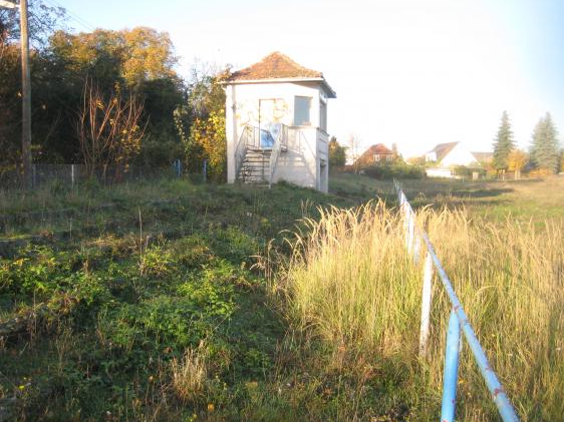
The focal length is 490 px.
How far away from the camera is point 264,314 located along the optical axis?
17.7 feet

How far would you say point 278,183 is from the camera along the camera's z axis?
67.4ft

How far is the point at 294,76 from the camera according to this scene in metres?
21.1

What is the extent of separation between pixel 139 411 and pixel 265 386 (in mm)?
963

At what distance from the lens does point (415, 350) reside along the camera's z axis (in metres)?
4.35

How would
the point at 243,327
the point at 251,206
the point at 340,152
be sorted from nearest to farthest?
1. the point at 243,327
2. the point at 251,206
3. the point at 340,152

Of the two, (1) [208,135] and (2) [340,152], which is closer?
(1) [208,135]

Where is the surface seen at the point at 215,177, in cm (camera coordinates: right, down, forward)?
(-279, -139, 2062)

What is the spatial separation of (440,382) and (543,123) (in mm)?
19216

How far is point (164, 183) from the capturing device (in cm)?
1458

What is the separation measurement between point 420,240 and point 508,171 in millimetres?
59079

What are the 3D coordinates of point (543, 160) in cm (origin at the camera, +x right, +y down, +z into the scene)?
(1539, -296, 2892)

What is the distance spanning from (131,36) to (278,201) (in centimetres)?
3157

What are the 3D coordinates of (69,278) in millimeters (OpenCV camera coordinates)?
(-2111, 668, 4920)

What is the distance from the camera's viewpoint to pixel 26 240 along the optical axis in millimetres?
6108

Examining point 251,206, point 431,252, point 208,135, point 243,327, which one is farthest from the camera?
point 208,135

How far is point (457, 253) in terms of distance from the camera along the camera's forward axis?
5652 mm

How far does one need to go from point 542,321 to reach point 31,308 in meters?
4.40

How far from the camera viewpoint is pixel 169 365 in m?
3.88

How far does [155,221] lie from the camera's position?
29.1 feet

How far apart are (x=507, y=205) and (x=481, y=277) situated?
56.9ft

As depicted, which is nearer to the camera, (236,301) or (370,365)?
(370,365)

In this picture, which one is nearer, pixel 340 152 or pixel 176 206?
pixel 176 206
